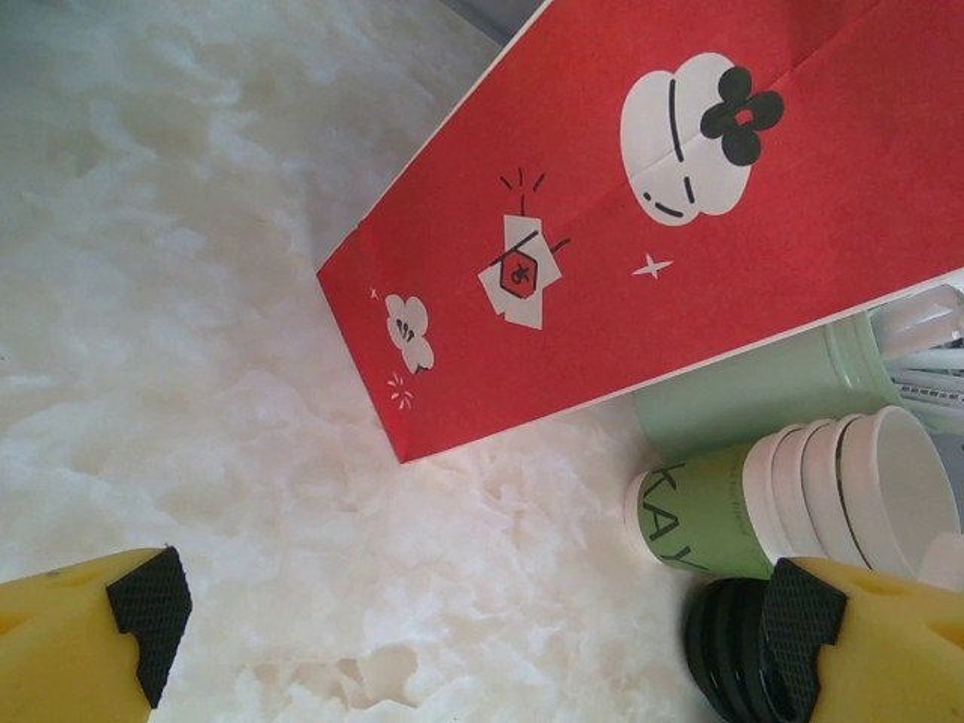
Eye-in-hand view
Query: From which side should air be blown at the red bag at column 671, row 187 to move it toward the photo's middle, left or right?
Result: right
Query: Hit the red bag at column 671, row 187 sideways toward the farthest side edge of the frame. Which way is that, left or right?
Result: left
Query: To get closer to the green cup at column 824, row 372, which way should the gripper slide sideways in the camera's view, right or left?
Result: right
